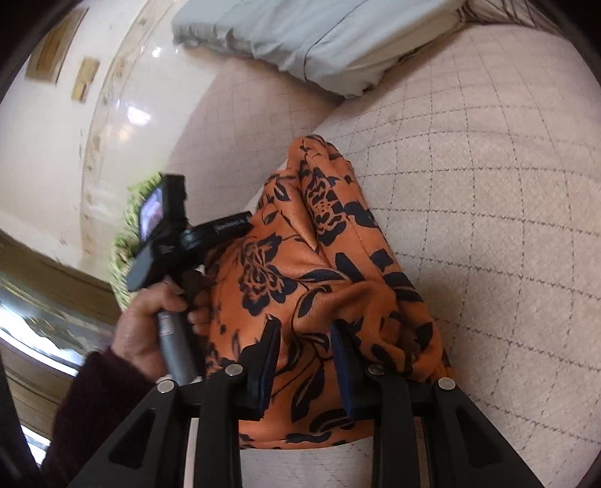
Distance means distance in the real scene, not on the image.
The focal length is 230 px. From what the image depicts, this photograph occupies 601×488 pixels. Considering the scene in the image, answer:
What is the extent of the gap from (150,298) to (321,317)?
0.158m

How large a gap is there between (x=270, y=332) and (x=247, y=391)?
36mm

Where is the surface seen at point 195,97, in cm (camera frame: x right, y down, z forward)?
(-32.3, -49.6, 49.7)

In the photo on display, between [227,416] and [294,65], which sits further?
[294,65]

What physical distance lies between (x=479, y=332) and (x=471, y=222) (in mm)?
65

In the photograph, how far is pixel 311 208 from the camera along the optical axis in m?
0.164

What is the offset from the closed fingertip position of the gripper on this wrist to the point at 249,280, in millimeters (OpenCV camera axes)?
(-42, -23, 45)

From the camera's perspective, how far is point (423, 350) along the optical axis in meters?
0.093

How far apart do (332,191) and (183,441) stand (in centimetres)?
16.5

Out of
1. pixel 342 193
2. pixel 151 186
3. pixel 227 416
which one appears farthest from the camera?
pixel 151 186

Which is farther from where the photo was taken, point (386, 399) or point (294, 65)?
point (294, 65)

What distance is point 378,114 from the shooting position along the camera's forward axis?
20.8 centimetres

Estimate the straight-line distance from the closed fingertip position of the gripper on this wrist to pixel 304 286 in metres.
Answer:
0.024

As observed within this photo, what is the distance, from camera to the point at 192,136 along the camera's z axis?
383 mm

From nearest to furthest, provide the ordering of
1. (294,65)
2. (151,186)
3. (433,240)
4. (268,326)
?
(268,326) → (433,240) → (294,65) → (151,186)

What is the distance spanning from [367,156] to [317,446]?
0.247 meters

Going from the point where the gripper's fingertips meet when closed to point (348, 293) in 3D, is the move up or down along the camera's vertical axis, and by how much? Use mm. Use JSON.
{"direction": "up", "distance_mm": 23}

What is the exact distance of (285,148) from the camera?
14.69 inches

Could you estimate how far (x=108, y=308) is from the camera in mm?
935

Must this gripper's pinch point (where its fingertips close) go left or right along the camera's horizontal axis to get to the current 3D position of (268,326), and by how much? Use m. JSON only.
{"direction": "left", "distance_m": 0.019}

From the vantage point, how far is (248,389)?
0.072 meters

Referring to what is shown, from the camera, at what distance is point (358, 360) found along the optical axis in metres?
0.082

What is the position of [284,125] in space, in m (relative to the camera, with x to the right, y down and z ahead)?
(-0.033, -0.234, 0.342)

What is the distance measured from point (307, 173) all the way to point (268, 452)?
0.853 ft

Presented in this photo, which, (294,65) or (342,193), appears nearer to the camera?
(342,193)

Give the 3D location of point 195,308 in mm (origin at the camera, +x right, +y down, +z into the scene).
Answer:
(-105, 43, 204)

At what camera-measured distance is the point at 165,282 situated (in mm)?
184
